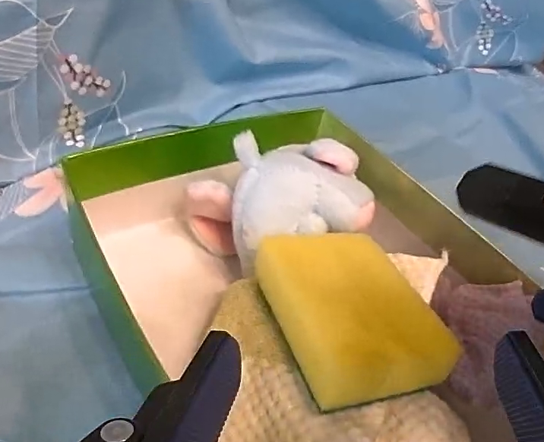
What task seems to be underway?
Picking or placing items in a box
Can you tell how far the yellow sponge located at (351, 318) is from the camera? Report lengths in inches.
7.5
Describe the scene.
An open green box with a pale interior sits on a blue cloth printed with flowers and berries. Inside are a pale plush animal with pink ears, a yellow sponge and some textured cloths. Dark gripper parts show at the bottom and right edges.
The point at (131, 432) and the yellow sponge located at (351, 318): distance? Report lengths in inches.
5.0
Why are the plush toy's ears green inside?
They're not green; they're pink.
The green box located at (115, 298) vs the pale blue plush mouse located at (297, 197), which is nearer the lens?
green box
